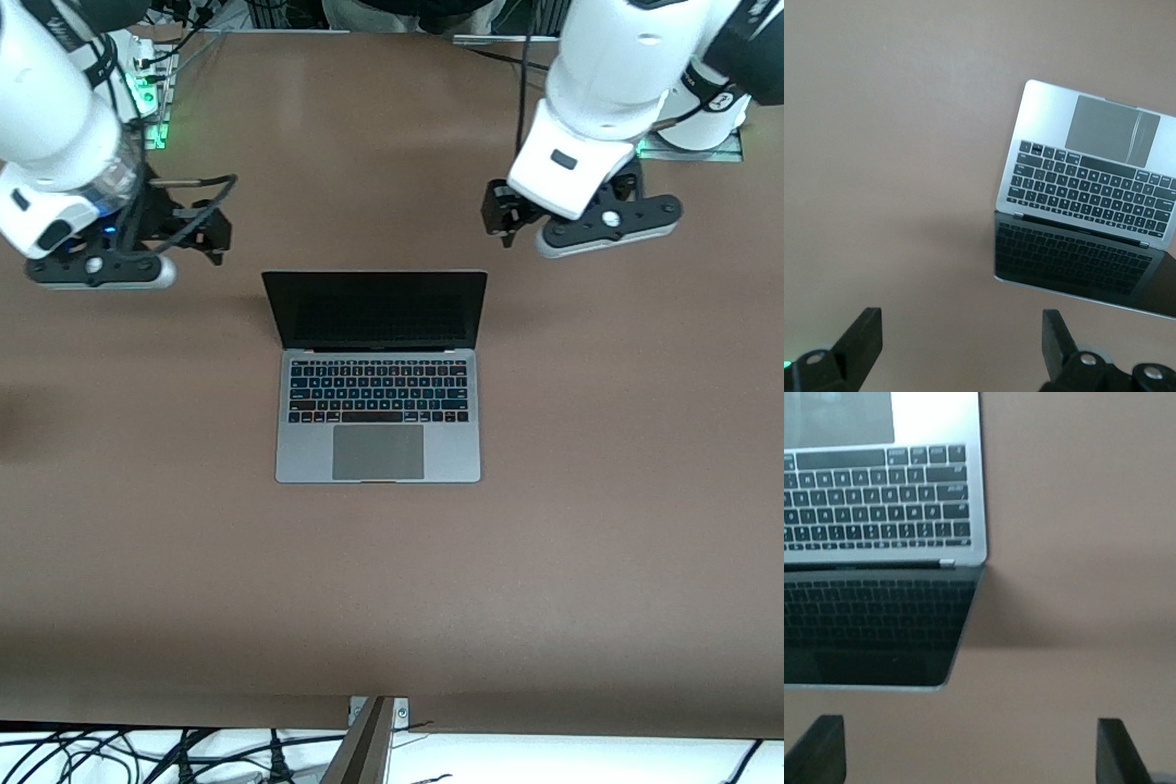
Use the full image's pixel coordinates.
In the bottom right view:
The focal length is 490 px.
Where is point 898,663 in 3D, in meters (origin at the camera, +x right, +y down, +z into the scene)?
(-0.056, 0.053, 0.352)

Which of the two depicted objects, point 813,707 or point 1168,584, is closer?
point 1168,584

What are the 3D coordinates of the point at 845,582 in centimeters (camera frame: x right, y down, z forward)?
(-13.3, -0.6, 49.5)

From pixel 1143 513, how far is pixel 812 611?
1.060ft

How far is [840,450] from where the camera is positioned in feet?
1.608

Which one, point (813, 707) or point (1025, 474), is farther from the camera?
point (813, 707)

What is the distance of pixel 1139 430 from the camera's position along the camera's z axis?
1.474 ft

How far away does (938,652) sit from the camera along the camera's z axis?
360 mm

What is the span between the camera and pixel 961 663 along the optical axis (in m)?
0.550

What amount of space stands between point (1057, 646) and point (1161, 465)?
214 millimetres

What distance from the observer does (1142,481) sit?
46.2cm

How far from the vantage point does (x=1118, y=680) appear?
52.8cm

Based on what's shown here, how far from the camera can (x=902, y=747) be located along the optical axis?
0.593m

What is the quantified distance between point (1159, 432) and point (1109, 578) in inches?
5.92

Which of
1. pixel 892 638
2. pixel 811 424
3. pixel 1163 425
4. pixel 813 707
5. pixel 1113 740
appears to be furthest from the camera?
pixel 813 707

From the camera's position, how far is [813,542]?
52.5 centimetres

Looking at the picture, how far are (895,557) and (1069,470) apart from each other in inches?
7.84
